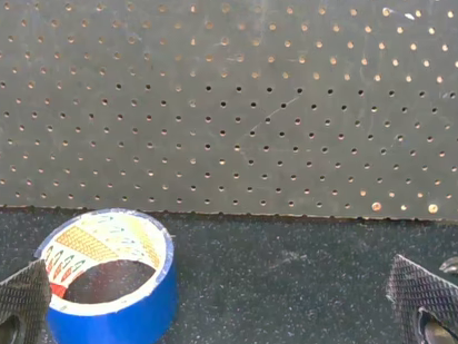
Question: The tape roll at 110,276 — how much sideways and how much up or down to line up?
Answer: Correction is 86 mm to the left and 144 mm down.

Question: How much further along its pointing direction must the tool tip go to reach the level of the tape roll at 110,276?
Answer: Around 125 mm forward.

